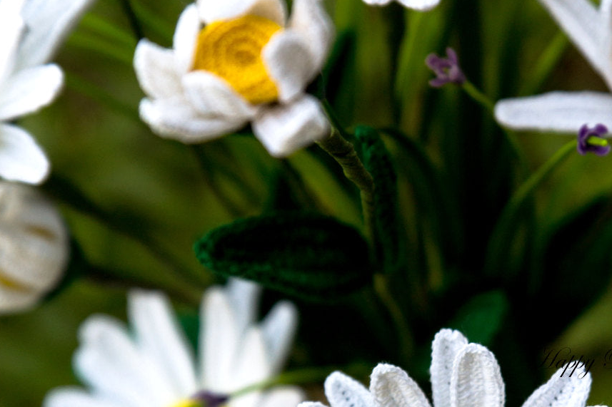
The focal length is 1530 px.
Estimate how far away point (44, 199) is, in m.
0.39
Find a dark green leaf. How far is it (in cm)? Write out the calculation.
Location: (290, 254)
Opposite edges: (196, 244), (368, 264)
Apparent size = √((368 - 196)² + (264 - 244)²) = 173 px
Actual size ≈ 3.8 cm
Depth = focal length · actual size / apparent size = 1530 · 3.8 / 173 = 33.6 cm
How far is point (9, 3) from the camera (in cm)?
32.8
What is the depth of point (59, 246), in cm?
39.0
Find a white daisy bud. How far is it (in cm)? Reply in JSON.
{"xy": [237, 63], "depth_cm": 28.8}
